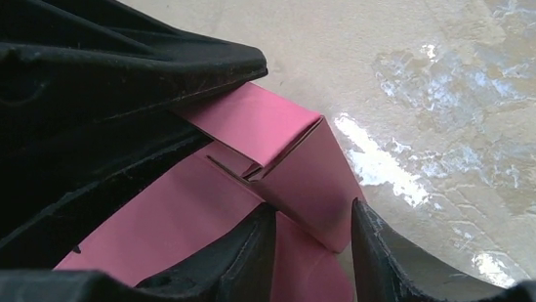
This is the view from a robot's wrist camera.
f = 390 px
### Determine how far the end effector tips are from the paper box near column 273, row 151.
It's 5.6 cm.

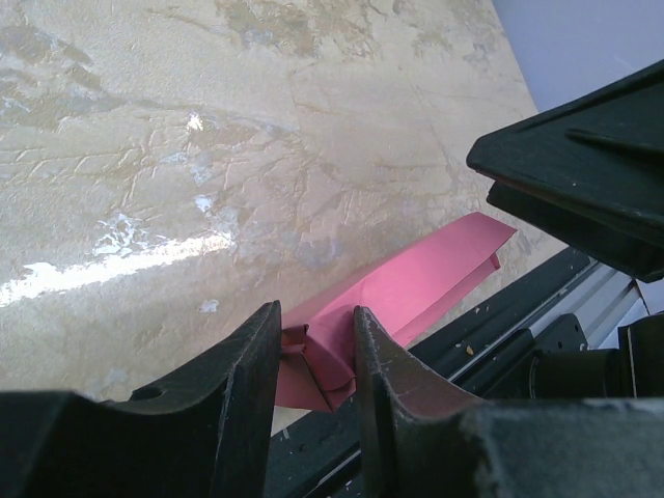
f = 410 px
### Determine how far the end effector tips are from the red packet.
It's 4.2 cm.

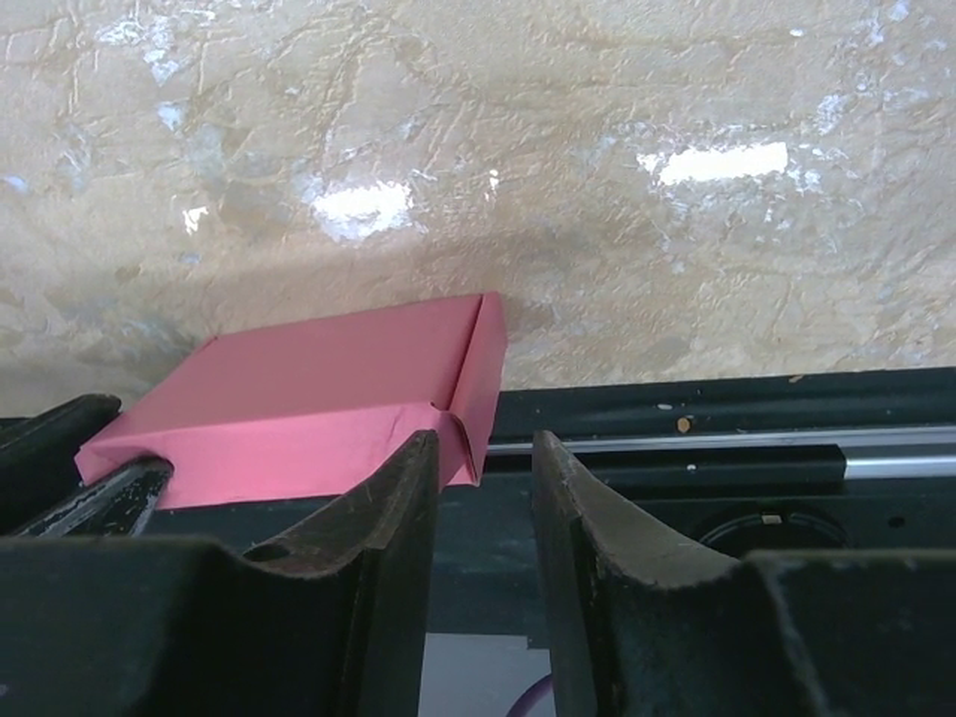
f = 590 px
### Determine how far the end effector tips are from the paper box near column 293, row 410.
It's 5.9 cm.

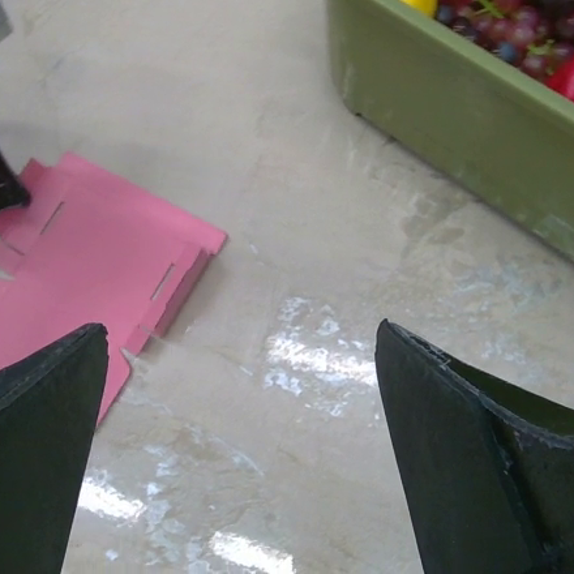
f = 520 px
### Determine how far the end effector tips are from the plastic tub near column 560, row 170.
It's 24.4 cm.

